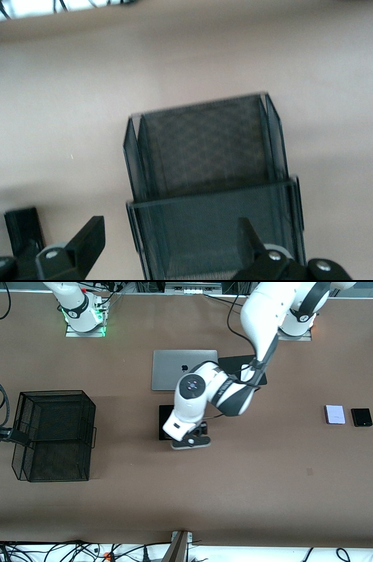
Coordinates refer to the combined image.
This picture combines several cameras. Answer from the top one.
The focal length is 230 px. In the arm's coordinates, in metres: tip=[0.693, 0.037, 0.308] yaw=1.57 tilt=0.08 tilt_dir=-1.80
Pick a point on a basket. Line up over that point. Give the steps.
Basket: pixel (210, 175)
Where the gripper would land: (192, 154)
Offset right in the picture ≈ 0.036 m
Offset up in the picture ≈ -0.043 m
Picture right, in the arm's axes = (cos(yaw), sin(yaw)) = (cos(1.57), sin(1.57)) = (0.001, 1.000)
Picture up, in the arm's axes = (-sin(yaw), cos(yaw)) = (-1.000, 0.001)
Move = offset right × picture right + offset up × picture up = 0.036 × (0.001, 1.000) + (-0.043) × (-1.000, 0.001) = (0.043, 0.036) m
New position = tip + move = (0.693, 0.037) + (0.043, 0.036) = (0.736, 0.073) m
Length of the move = √(0.043² + 0.036²) = 0.056 m
Lined up before moving (within 0.02 m)? 0.056 ≥ 0.02, so no
